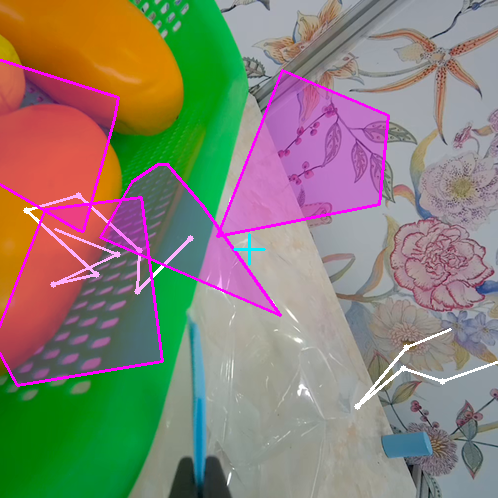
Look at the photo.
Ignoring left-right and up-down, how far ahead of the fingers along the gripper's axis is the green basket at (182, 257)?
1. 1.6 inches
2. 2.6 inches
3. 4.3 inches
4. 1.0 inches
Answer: 1
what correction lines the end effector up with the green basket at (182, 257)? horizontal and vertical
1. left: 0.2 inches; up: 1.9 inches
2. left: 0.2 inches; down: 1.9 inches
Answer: 1
